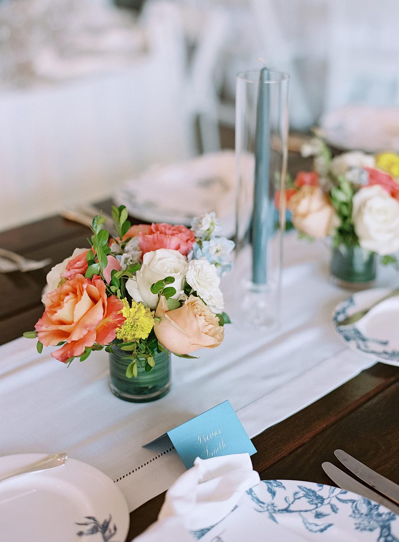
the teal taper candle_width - 1.8 cm
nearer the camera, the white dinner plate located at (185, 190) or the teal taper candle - the teal taper candle
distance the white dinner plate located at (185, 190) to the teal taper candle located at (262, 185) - 52.8 cm
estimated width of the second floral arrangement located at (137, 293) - 24.9 cm
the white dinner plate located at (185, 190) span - 27.5 cm
